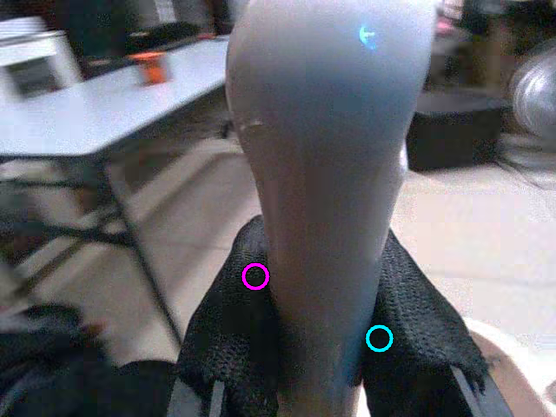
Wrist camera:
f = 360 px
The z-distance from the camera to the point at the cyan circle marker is 59 mm.
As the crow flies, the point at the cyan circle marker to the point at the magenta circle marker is 24 mm.
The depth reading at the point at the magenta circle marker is 66 mm.
